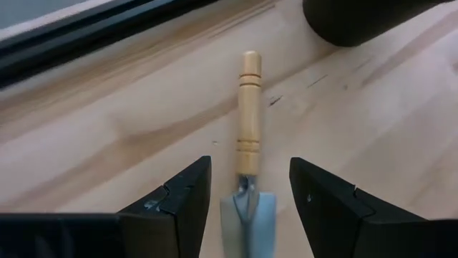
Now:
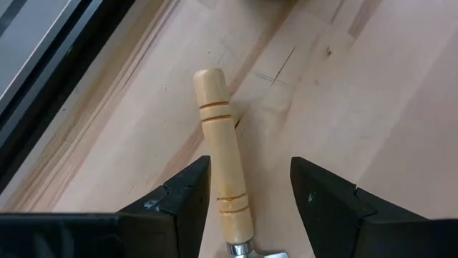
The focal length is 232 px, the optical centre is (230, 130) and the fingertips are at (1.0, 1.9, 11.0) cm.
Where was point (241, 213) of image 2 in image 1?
[259, 155]
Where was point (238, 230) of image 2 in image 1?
[252, 165]
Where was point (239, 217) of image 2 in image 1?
[255, 157]
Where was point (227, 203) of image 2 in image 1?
[247, 144]
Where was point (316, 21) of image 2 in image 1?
[345, 66]
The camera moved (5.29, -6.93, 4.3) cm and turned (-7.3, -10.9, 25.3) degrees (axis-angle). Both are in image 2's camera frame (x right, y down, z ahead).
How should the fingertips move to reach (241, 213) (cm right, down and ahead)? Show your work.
Same point in image 1: (259, 155)
Lens distortion: small
Corrected for the turn = (259, 155) rotated by (7.3, 10.9, -25.3) degrees = (306, 101)
Disparity in y = 101 − 213 = -112 px
Pixels from centre = 101 − 130 = -29 px
Depth = (focal length × move down − pixels from centre × move ahead) ÷ disparity = (232 × (-6.93) − (-29) × 4.3) ÷ (-112) = (-1607.76 − (-124.7)) ÷ (-112) = -1483.06 ÷ (-112) = 13.2 cm
Right of the camera = (x − centre x) × depth ÷ focal length = (241 − 230) × 13.2 ÷ 232 = 0.6 cm
Down from the camera = (y − centre y) × depth ÷ focal length = (213 − 130) × 13.2 ÷ 232 = 4.7 cm
Offset = (right, down, depth) − fingertips = (0.6, 4.7, 13.2) − (1.0, 1.9, 11.0) = (-0.4, 2.8, 2.2) cm
Would the fingertips close on that exact spot? no
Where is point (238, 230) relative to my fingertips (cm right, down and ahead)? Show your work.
Same point in image 1: (252, 165)
Lens distortion: small
Corrected for the turn = (252, 165) rotated by (7.3, 10.9, -25.3) degrees = (303, 114)
Disparity in y = 114 − 230 = -116 px
Pixels from centre = 114 − 130 = -16 px
Depth = (focal length × move down − pixels from centre × move ahead) ÷ disparity = (232 × (-6.93) − (-16) × 4.3) ÷ (-116) = (-1607.76 − (-68.8)) ÷ (-116) = -1538.96 ÷ (-116) = 13.3 cm
Right of the camera = (x − centre x) × depth ÷ focal length = (238 − 230) × 13.3 ÷ 232 = 0.5 cm
Down from the camera = (y − centre y) × depth ÷ focal length = (230 − 130) × 13.3 ÷ 232 = 5.7 cm
Offset = (right, down, depth) − fingertips = (0.5, 5.7, 13.3) − (1.0, 1.9, 11.0) = (-0.5, 3.8, 2.3) cm
Would the fingertips close on that exact spot? no
